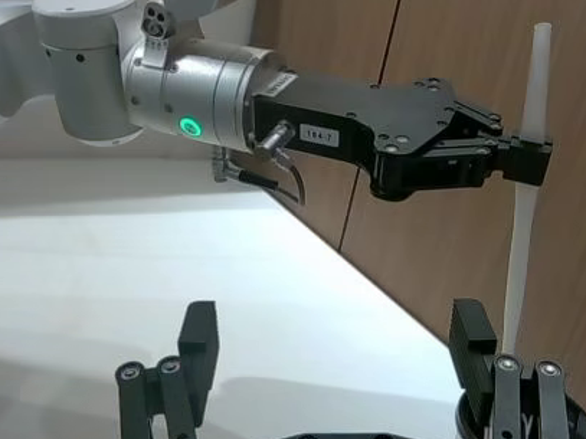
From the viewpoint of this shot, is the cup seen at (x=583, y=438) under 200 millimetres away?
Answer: no
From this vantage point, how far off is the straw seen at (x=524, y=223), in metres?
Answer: approximately 0.286 metres
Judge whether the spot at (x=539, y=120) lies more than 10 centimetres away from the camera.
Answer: yes
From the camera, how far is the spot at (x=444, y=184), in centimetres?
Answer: approximately 25.4 centimetres
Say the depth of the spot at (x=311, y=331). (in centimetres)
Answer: approximately 58.9 centimetres
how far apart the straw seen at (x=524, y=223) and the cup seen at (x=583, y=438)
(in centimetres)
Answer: approximately 15.3 centimetres
